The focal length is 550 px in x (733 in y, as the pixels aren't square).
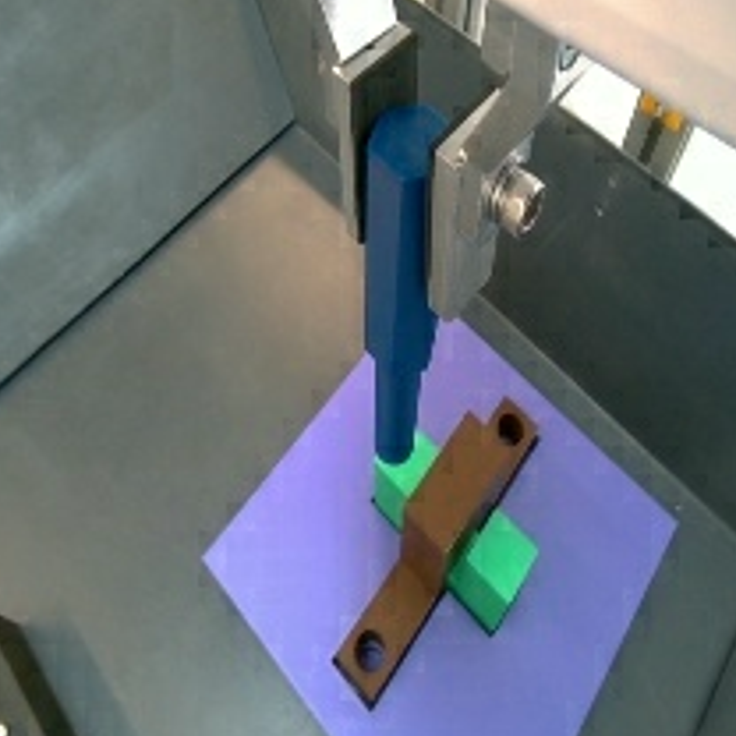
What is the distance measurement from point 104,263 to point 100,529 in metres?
0.19

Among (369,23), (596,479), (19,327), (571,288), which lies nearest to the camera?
(369,23)

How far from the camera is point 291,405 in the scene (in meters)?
0.47

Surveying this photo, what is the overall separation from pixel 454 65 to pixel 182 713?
41.3 centimetres

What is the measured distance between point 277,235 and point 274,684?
30.6 centimetres

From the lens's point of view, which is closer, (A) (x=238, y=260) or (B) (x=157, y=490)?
(B) (x=157, y=490)

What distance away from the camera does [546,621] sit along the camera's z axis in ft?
1.15

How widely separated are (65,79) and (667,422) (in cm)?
55.6

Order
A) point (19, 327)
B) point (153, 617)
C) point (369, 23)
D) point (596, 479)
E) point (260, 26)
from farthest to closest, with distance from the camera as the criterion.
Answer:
1. point (260, 26)
2. point (19, 327)
3. point (153, 617)
4. point (596, 479)
5. point (369, 23)

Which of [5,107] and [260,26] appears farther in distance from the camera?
[260,26]

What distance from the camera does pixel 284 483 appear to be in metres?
0.39

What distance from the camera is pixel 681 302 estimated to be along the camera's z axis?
0.39m

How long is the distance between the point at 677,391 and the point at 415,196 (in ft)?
1.21

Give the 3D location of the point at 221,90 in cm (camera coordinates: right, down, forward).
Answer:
(-14.8, -21.1, 55.9)

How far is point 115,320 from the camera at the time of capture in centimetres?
50.8

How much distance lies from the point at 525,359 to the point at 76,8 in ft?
1.51

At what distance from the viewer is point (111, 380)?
48.4 centimetres

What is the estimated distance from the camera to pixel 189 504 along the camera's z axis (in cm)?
44.1

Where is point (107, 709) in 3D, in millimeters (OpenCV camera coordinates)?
(-180, 177, 387)

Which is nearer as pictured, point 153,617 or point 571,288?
point 153,617

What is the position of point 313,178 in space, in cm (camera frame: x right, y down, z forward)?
(-5.6, -14.7, 57.0)

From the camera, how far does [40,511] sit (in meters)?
0.44

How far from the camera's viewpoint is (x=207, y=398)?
18.78 inches
